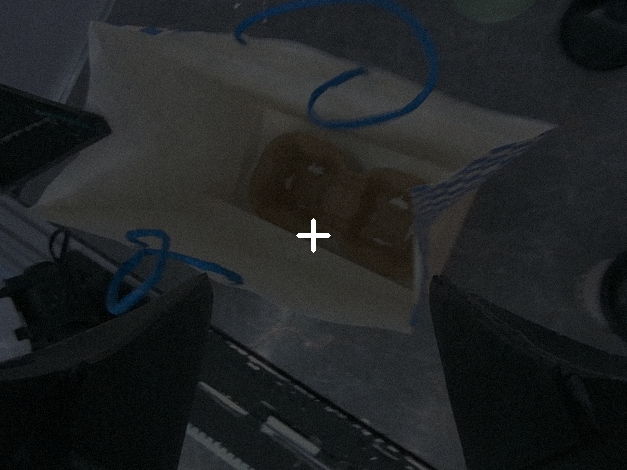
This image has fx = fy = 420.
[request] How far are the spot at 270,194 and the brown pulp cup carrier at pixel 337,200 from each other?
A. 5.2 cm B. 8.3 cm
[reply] B.
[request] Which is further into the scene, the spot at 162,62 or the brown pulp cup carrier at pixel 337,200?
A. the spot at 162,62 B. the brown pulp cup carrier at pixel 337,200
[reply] B.
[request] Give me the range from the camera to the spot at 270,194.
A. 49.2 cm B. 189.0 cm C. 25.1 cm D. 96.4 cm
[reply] A.
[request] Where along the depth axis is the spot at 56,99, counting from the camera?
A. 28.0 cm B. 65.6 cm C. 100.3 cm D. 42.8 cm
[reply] B.
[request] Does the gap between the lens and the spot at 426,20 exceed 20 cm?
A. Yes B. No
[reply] A.
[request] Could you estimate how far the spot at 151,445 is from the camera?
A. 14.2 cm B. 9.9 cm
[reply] B.
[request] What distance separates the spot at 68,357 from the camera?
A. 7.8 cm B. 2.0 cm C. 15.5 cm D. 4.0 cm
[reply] A.
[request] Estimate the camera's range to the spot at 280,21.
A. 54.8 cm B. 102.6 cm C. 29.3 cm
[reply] A.
